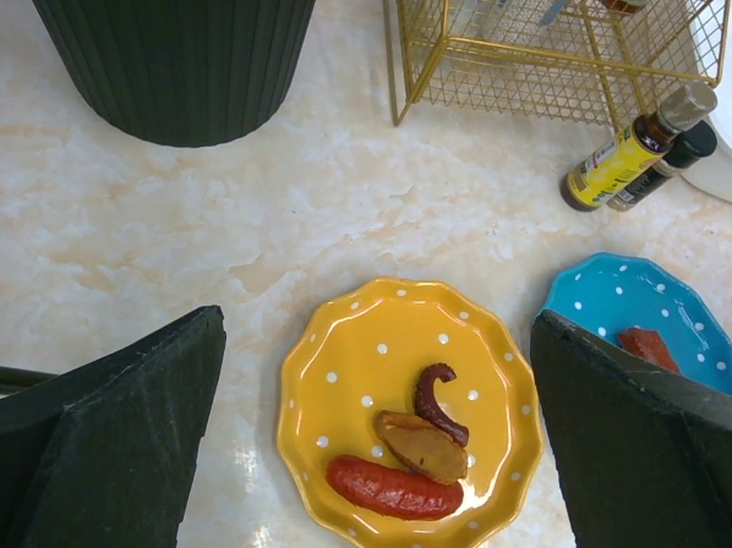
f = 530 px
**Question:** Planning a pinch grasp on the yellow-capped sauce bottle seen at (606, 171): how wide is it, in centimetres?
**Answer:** 3.6

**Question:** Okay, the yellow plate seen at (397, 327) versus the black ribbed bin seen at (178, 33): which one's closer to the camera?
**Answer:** black ribbed bin

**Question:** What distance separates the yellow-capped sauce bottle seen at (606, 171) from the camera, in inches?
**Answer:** 18.0

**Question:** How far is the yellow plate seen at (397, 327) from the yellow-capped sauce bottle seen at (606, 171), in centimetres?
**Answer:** 23.0

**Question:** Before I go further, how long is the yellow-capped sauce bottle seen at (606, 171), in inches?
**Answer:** 5.9

